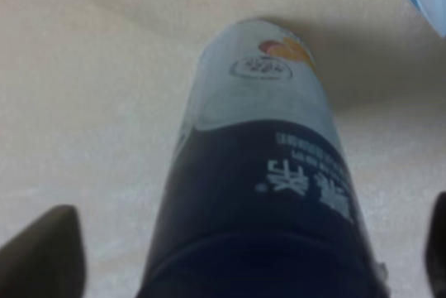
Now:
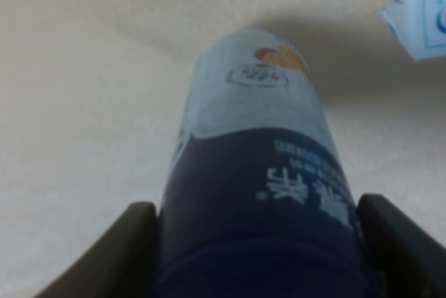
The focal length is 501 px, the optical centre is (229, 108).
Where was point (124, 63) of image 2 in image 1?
[104, 40]
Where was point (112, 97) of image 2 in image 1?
[93, 78]
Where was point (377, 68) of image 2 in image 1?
[393, 45]
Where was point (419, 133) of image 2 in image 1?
[438, 118]
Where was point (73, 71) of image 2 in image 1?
[47, 49]
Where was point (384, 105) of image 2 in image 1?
[399, 87]
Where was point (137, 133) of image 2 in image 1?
[122, 119]
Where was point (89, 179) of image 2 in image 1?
[70, 169]
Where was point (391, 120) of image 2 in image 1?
[407, 104]
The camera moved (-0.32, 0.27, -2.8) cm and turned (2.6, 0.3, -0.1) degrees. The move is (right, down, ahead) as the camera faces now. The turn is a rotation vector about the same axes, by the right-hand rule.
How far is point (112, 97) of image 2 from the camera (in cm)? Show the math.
In image 1: (93, 78)
Lens distortion: small
With the camera's turn undone = (93, 78) rotated by (-2.6, -0.3, 0.1) degrees = (90, 101)
Parallax in x = 90 − 112 = -22 px
Pixels from centre = 90 − 229 = -139 px
Depth = (focal length × move right − pixels from centre × move ahead) ÷ parallax = (501 × (-0.32) − (-139) × (-2.8)) ÷ (-22) = (-160.32 − 389.2) ÷ (-22) = -549.52 ÷ (-22) = 25.0 cm
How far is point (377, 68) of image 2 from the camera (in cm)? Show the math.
In image 1: (393, 45)
Lens distortion: small
With the camera's turn undone = (393, 45) rotated by (-2.6, -0.3, 0.1) degrees = (389, 68)
Parallax in x = 389 − 377 = 12 px
Pixels from centre = 389 − 229 = 160 px
Depth = (focal length × move right − pixels from centre × move ahead) ÷ parallax = (501 × (-0.32) − 160 × (-2.8)) ÷ 12 = (-160.32 − (-448)) ÷ 12 = 287.68 ÷ 12 = 24.0 cm
